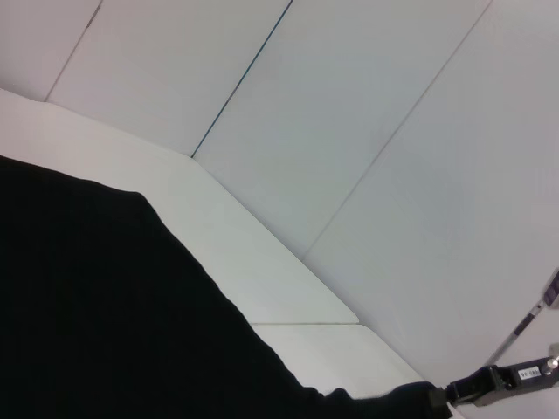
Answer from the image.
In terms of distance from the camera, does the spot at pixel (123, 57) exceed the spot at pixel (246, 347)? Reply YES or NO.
YES

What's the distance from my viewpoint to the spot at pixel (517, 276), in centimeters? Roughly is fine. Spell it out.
Eighty-nine centimetres

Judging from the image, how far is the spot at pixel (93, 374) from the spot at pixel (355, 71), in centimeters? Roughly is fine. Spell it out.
Eighty-four centimetres

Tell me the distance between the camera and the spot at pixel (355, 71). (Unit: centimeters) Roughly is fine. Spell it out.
One hundred nine centimetres

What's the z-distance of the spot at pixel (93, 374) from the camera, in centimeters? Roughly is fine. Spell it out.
Forty-two centimetres

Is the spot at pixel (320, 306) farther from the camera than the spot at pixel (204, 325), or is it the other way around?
The spot at pixel (320, 306)

